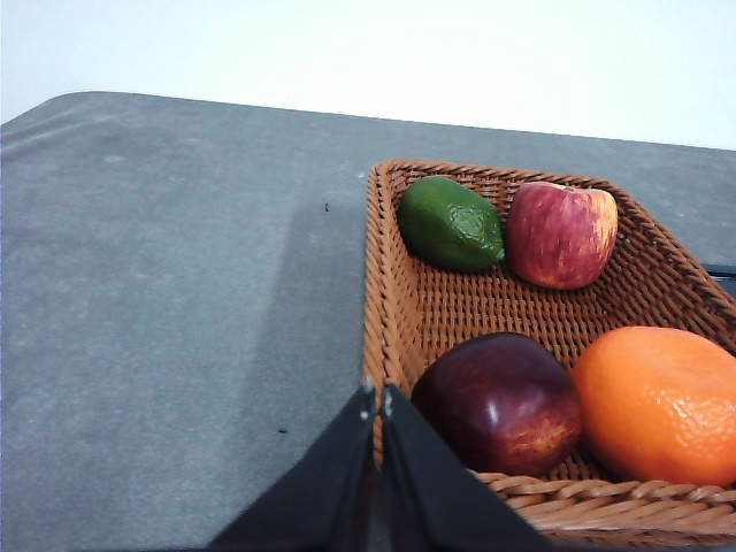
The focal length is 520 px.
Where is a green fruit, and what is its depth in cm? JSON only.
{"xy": [449, 223], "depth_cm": 34.9}
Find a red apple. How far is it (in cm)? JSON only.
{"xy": [560, 227], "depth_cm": 32.7}
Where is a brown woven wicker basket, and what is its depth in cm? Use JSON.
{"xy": [422, 309], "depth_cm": 33.3}
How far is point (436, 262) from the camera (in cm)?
36.8
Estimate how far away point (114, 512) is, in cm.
21.5
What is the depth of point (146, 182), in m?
0.472
